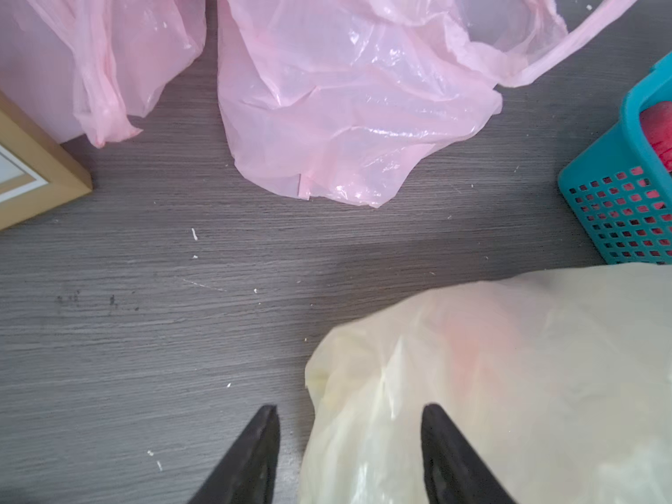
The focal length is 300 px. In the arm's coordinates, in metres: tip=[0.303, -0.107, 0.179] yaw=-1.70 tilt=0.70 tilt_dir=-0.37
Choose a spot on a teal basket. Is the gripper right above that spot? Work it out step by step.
Teal basket: pixel (625, 198)
Spot straight below the gripper: (305, 362)
Gap right in the image ~ 0.274 m
Gap up in the image ~ 0.129 m
Image right, in the arm's axes = (cos(yaw), sin(yaw)) = (cos(-1.70), sin(-1.70)) = (-0.129, -0.992)
Image up, in the arm's axes = (-sin(yaw), cos(yaw)) = (0.992, -0.129)
Move = gap right * image right + gap up * image up = 0.274 * (-0.129, -0.992) + 0.129 * (0.992, -0.129) = (0.093, -0.288) m
Goal = tip + move = (0.303, -0.107) + (0.093, -0.288) = (0.396, -0.395) m
Length of the move = sqrt(0.093**2 + (-0.288)**2) = 0.303 m
Lined up (within 0.02 m)? 0.303 >= 0.02, so no
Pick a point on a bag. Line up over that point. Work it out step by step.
Bag: pixel (356, 83)
Spot straight below the gripper: (305, 362)
Gap right in the image ~ 0.019 m
Gap up in the image ~ 0.162 m
Image right, in the arm's axes = (cos(yaw), sin(yaw)) = (cos(-1.70), sin(-1.70)) = (-0.129, -0.992)
Image up, in the arm's axes = (-sin(yaw), cos(yaw)) = (0.992, -0.129)
Move = gap right * image right + gap up * image up = 0.019 * (-0.129, -0.992) + 0.162 * (0.992, -0.129) = (0.158, -0.040) m
Goal = tip + move = (0.303, -0.107) + (0.158, -0.040) = (0.461, -0.147) m
Length of the move = sqrt(0.158**2 + (-0.040)**2) = 0.163 m
Lined up before the move (within 0.02 m)? 0.163 >= 0.02, so no
